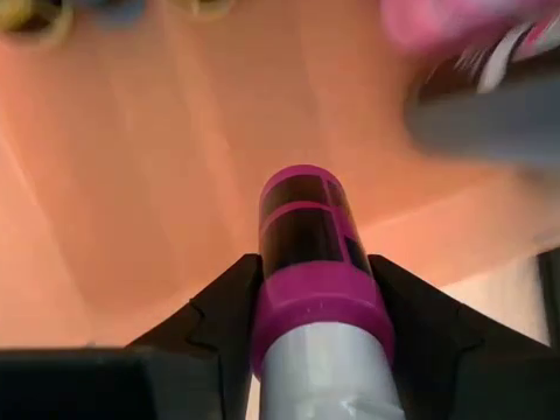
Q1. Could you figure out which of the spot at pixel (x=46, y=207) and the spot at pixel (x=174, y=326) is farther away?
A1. spot at pixel (x=46, y=207)

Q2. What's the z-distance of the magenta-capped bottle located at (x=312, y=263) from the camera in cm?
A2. 8.4

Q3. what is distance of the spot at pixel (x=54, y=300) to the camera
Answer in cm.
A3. 19.3

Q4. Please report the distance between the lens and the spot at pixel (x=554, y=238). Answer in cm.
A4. 20.5

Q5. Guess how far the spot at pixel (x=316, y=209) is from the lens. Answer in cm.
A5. 10.7

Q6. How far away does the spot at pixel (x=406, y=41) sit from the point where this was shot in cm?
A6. 16.9

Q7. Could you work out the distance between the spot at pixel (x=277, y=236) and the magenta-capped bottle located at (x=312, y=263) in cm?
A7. 1.8

